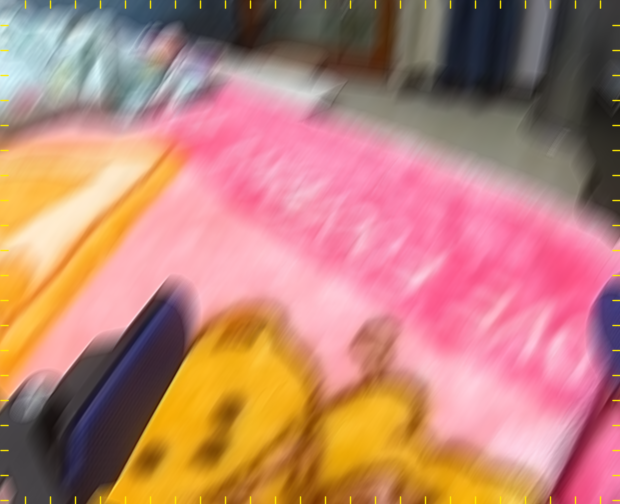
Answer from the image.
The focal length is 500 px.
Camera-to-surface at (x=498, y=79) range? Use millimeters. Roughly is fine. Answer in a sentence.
Its depth is about 2051 millimeters.
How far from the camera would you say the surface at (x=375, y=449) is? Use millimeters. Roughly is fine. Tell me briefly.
Somewhere near 214 millimeters.
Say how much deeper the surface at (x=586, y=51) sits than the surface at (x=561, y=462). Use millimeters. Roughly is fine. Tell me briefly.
Something like 1360 millimeters.
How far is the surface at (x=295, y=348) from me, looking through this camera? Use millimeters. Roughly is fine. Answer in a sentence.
It's 265 millimeters away.
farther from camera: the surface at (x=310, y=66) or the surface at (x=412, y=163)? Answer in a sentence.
The more distant is the surface at (x=310, y=66).
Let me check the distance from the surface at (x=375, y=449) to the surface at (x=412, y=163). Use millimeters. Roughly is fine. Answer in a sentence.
I'd say 289 millimeters.
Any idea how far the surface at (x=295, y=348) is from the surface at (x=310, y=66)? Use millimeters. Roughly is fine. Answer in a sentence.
It comes to 1665 millimeters.
